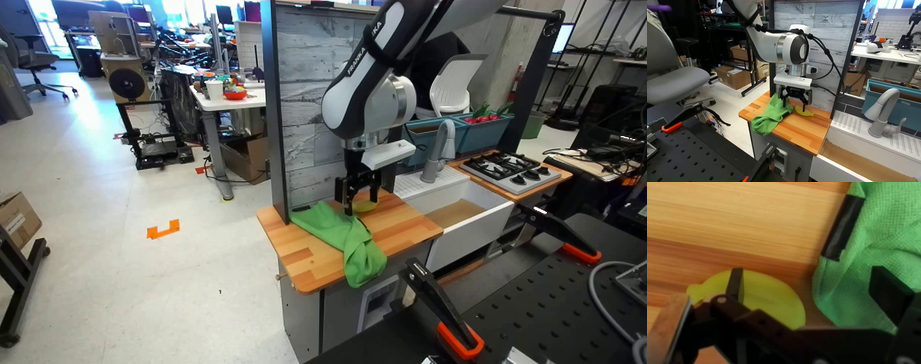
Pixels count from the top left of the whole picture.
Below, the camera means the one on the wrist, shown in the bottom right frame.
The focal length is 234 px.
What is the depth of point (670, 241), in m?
0.198
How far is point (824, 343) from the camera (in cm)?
8.5
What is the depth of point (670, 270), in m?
0.203
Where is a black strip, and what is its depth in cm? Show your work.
Location: (843, 227)
Endpoints: (828, 258), (856, 196)
Size in pixels = sqrt((856 - 828)^2 + (258 - 196)^2) = 68 px
True size ≈ 5.2 cm
Distance from the camera = focal length * true size / size in pixels = 234 * 5.2 / 68 = 17.9 cm
